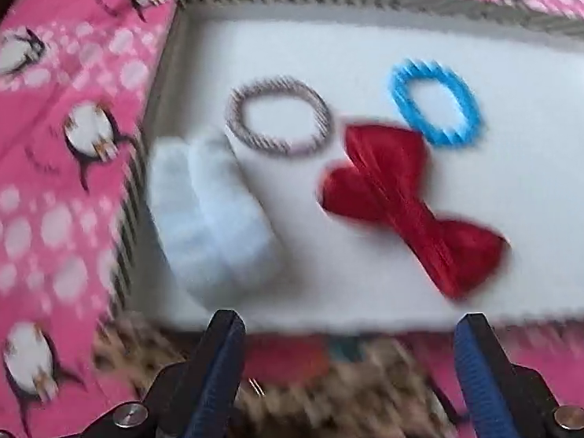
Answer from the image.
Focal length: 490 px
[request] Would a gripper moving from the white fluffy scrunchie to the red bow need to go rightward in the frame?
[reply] yes
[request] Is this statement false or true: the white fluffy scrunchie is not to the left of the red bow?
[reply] false
